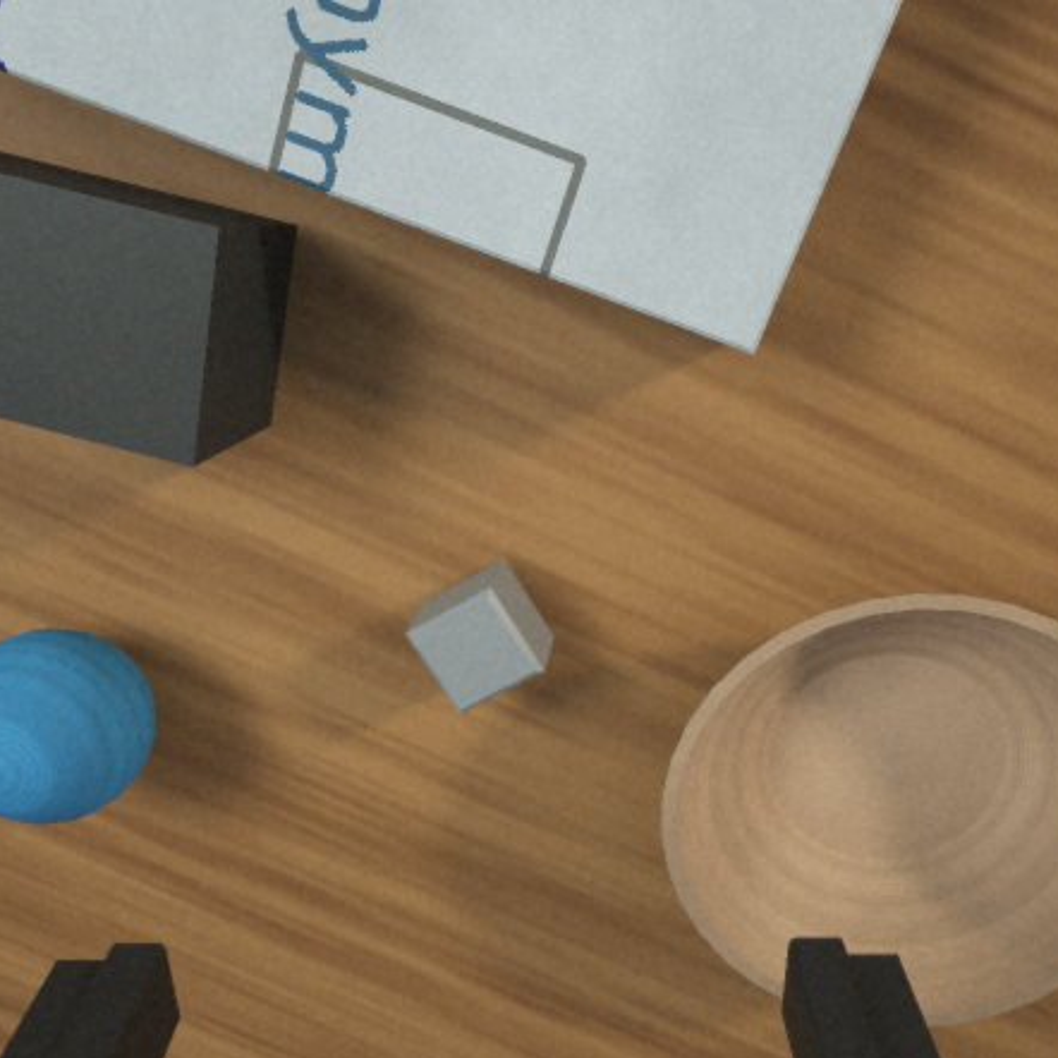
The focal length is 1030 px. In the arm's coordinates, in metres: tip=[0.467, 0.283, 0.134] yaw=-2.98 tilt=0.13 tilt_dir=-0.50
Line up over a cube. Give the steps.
Cube: at (482, 637)
Spot straight below the gripper: (568, 619)
Error right in the picture ~ -0.016 m
Error up in the picture ~ 0.004 m
Picture right, in the arm's axes = (cos(yaw), sin(yaw)) = (cos(-2.98), sin(-2.98)) = (-0.987, -0.161)
Picture up, in the arm's axes = (-sin(yaw), cos(yaw)) = (0.161, -0.987)
Move = error right * picture right + error up * picture up = -0.016 * (-0.987, -0.161) + 0.004 * (0.161, -0.987) = (0.016, -0.001) m
Goal = tip + move = (0.467, 0.283) + (0.016, -0.001) = (0.483, 0.282) m
Length of the move = sqrt(0.016**2 + (-0.001)**2) = 0.016 m
Lined up before moving (within 0.02 m)? 0.016 < 0.02, so yes
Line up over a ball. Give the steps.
Ball: at (49, 726)
Spot straight below the gripper: (568, 619)
Error right in the picture ~ -0.102 m
Error up in the picture ~ -0.013 m
Picture right, in the arm's axes = (cos(yaw), sin(yaw)) = (cos(-2.98), sin(-2.98)) = (-0.987, -0.161)
Picture up, in the arm's axes = (-sin(yaw), cos(yaw)) = (0.161, -0.987)
Move = error right * picture right + error up * picture up = -0.102 * (-0.987, -0.161) + (-0.013) * (0.161, -0.987) = (0.099, 0.029) m
Goal = tip + move = (0.467, 0.283) + (0.099, 0.029) = (0.566, 0.312) m
Length of the move = sqrt(0.099**2 + 0.029**2) = 0.103 m
Lined up before moving (within 0.02 m)? 0.103 >= 0.02, so no
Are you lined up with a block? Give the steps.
Block: at (65, 298)
Spot straight below the gripper: (568, 619)
Error right in the picture ~ -0.083 m
Error up in the picture ~ 0.072 m
Picture right, in the arm's axes = (cos(yaw), sin(yaw)) = (cos(-2.98), sin(-2.98)) = (-0.987, -0.161)
Picture up, in the arm's axes = (-sin(yaw), cos(yaw)) = (0.161, -0.987)
Move = error right * picture right + error up * picture up = -0.083 * (-0.987, -0.161) + 0.072 * (0.161, -0.987) = (0.094, -0.058) m
Goal = tip + move = (0.467, 0.283) + (0.094, -0.058) = (0.561, 0.225) m
Length of the move = sqrt(0.094**2 + (-0.058)**2) = 0.110 m
Lined up (within 0.02 m)? 0.110 >= 0.02, so no
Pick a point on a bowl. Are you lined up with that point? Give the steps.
Bowl: at (925, 800)
Spot straight below the gripper: (568, 619)
Error right in the picture ~ 0.081 m
Error up in the picture ~ -0.040 m
Picture right, in the arm's axes = (cos(yaw), sin(yaw)) = (cos(-2.98), sin(-2.98)) = (-0.987, -0.161)
Picture up, in the arm's axes = (-sin(yaw), cos(yaw)) = (0.161, -0.987)
Move = error right * picture right + error up * picture up = 0.081 * (-0.987, -0.161) + (-0.040) * (0.161, -0.987) = (-0.086, 0.026) m
Goal = tip + move = (0.467, 0.283) + (-0.086, 0.026) = (0.381, 0.309) m
Length of the move = sqrt((-0.086)**2 + 0.026**2) = 0.090 m
Lined up (within 0.02 m)? 0.090 >= 0.02, so no
